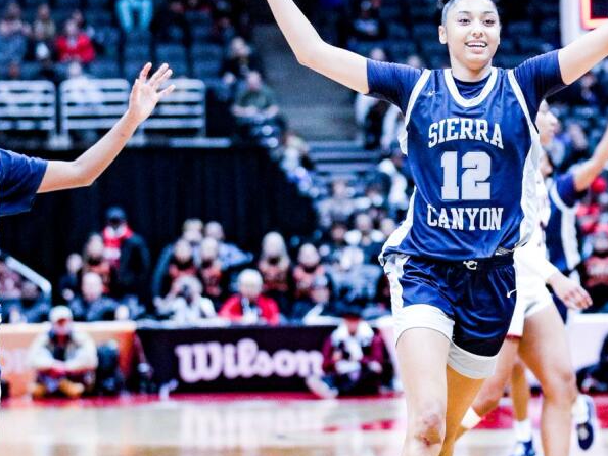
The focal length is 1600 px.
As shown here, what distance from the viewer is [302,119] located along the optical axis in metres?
24.4

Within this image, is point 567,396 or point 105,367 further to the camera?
point 105,367

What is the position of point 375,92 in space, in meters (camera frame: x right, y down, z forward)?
(0.25, -0.47, 5.60)

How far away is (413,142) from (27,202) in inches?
61.7

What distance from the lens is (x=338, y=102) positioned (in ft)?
82.3

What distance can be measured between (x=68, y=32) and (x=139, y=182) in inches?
152

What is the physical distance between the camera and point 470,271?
5426 mm

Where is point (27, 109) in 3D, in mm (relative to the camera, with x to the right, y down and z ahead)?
(-3678, -1569, 21672)

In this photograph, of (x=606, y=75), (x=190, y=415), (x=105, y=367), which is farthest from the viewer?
(x=606, y=75)

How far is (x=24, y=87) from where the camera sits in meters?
21.9

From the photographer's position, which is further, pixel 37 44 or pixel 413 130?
pixel 37 44

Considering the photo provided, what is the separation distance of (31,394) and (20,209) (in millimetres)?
11503

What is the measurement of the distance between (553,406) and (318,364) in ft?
30.7

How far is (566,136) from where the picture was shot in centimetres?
2008

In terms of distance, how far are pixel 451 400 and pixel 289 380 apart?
1142cm

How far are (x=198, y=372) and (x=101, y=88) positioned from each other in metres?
6.11

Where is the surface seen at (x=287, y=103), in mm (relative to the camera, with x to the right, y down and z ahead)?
(-251, -1928, 25032)

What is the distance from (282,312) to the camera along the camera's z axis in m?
17.9

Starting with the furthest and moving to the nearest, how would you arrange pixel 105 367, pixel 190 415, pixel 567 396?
pixel 105 367
pixel 190 415
pixel 567 396

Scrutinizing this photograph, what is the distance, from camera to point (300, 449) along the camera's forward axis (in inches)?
443

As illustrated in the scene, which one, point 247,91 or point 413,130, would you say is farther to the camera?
point 247,91

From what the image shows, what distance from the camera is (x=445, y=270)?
5.43m

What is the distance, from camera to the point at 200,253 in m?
18.6
